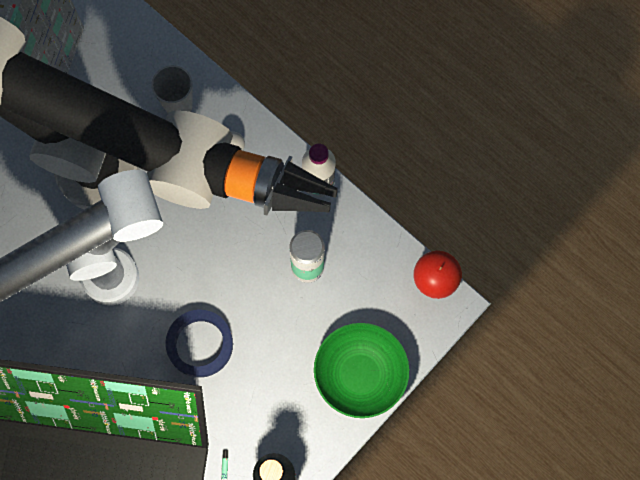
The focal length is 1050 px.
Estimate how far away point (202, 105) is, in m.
1.78
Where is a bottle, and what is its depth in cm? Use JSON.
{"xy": [320, 164], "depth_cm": 161.7}
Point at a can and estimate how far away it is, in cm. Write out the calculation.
Position in the image: (307, 256)
Opposite edges: (290, 256), (323, 256)
Span in pixels = 323 - 290 = 33 px
Physical span ~ 5.0 cm
Depth = focal length * physical span / span in pixels = 1050 * 5.0 / 33 = 159.1 cm
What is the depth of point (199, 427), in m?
1.55
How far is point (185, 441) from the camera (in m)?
1.60
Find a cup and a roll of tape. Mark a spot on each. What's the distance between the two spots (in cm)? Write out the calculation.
Cup: at (173, 88), depth ~ 176.4 cm
Roll of tape: at (185, 322), depth ~ 165.8 cm
Difference across the image ~ 38.6 cm
Depth difference = 176.4 - 165.8 = 10.6 cm
Total distance = sqrt(difference across the image**2 + depth difference**2) = sqrt(38.6**2 + 10.6**2) = 40.0 cm
